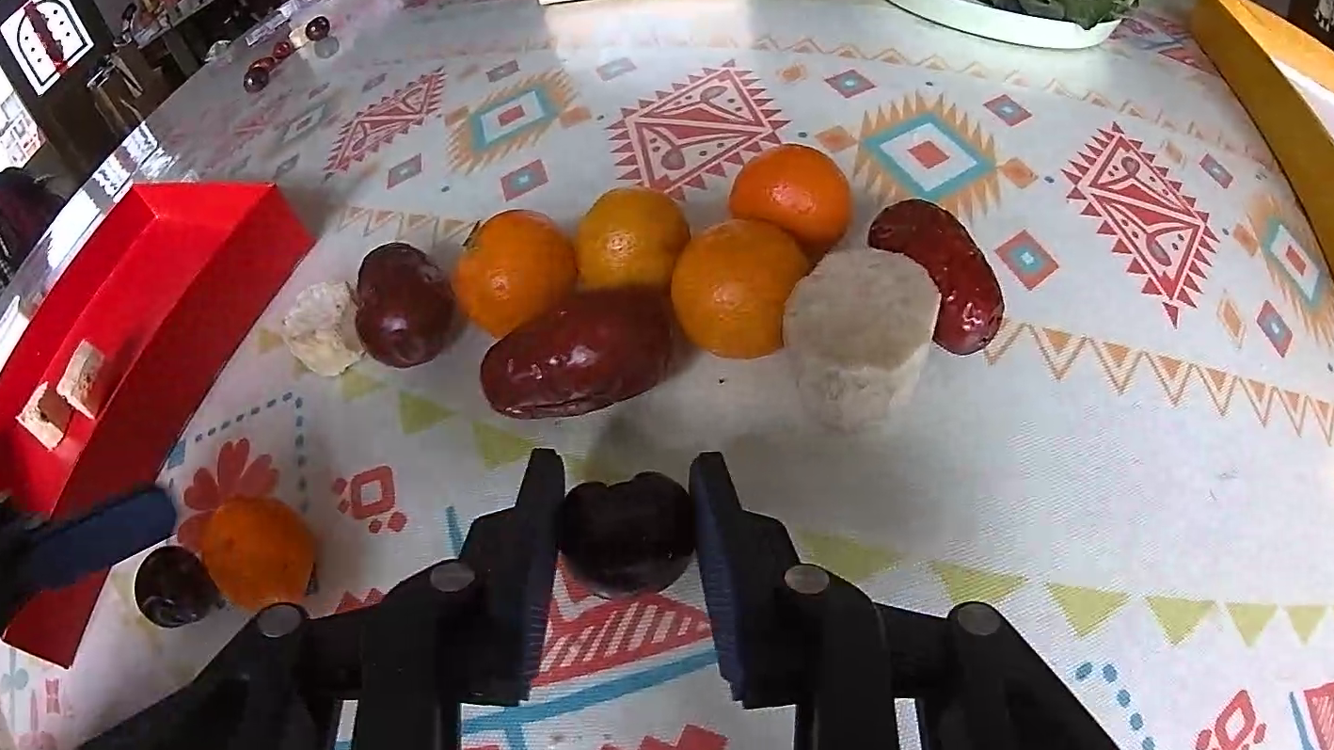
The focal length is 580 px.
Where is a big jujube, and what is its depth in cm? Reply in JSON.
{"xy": [579, 353], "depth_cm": 12.9}
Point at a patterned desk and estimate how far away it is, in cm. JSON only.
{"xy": [1054, 487], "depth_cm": 10.3}
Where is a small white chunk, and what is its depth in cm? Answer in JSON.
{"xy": [325, 327], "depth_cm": 16.7}
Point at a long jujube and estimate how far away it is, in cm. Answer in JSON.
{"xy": [941, 276], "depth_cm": 12.0}
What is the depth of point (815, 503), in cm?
11.9
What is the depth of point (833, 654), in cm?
6.1
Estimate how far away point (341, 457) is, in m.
0.16
